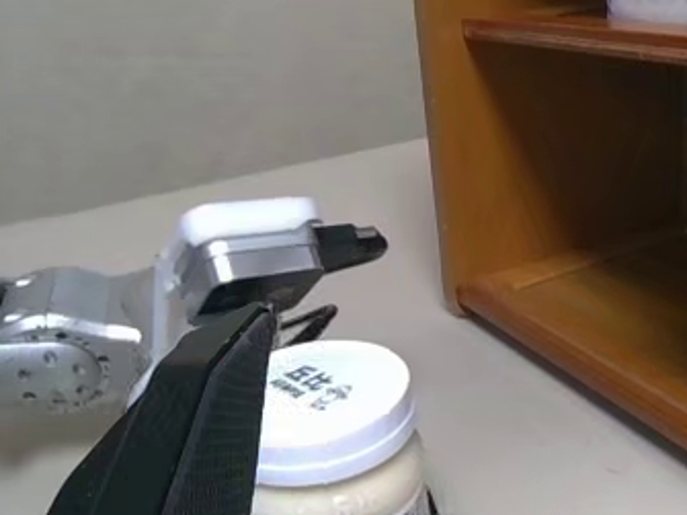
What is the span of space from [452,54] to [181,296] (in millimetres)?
206

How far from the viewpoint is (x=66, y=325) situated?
0.332 m

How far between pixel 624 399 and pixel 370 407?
0.529ft

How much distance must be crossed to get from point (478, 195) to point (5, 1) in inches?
27.87

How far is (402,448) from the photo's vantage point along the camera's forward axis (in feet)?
0.766

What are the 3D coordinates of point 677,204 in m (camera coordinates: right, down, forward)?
(0.207, -0.033, 0.482)

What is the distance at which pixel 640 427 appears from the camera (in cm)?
34.3

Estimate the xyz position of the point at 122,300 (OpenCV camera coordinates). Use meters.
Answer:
(-0.093, 0.018, 0.353)

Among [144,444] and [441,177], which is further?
[441,177]

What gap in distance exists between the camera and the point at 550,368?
40.0cm

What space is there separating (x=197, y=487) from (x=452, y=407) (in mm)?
315

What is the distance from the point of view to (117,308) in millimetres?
350

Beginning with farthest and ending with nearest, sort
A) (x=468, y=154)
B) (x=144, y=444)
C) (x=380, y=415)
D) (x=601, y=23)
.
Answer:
(x=468, y=154) → (x=601, y=23) → (x=380, y=415) → (x=144, y=444)

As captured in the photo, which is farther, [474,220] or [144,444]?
[474,220]

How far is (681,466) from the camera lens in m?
0.316

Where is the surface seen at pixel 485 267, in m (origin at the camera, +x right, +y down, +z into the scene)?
(0.080, 0.006, 0.449)

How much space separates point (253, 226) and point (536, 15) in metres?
0.204

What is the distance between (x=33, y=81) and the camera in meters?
0.965

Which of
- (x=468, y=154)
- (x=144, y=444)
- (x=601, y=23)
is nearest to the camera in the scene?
(x=144, y=444)

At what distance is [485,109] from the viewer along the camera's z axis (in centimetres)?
41.8

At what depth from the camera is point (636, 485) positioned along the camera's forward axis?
0.310 meters

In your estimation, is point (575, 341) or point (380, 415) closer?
point (380, 415)

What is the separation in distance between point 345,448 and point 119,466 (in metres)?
0.149
